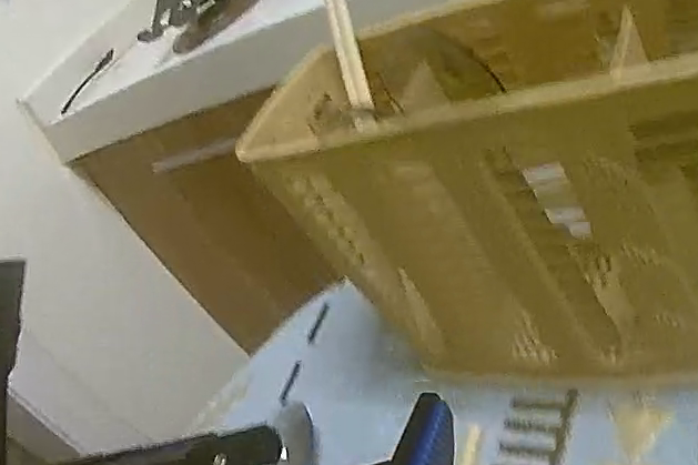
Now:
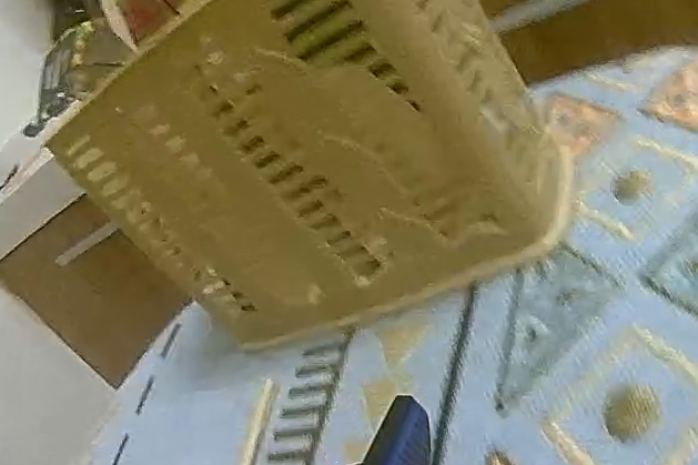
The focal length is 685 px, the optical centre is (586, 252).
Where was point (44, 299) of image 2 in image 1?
[135, 205]
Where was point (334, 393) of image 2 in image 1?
[559, 464]
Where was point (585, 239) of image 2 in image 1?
out of view
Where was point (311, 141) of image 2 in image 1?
[612, 241]
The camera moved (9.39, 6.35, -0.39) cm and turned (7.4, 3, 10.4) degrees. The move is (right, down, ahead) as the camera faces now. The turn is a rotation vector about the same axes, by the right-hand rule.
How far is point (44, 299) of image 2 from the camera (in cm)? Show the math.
In image 1: (135, 205)
Lens distortion: too large to triangulate
Estimated depth ≈ 61.6 cm
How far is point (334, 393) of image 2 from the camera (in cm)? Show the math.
In image 1: (559, 464)
Lens distortion: too large to triangulate
Estimated depth ≈ 25.5 cm
